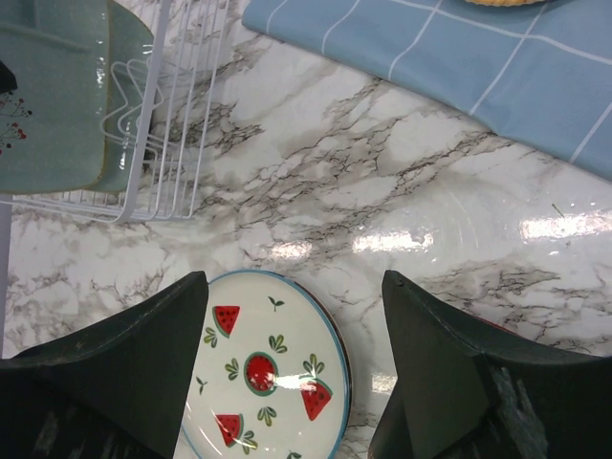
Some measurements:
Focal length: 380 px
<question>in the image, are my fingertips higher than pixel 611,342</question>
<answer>Yes</answer>
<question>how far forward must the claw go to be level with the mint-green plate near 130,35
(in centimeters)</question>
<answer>Roughly 36.7 cm</answer>
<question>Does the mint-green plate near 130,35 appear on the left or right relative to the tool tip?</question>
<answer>Left</answer>
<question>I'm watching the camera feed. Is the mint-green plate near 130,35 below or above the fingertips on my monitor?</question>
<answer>Above</answer>
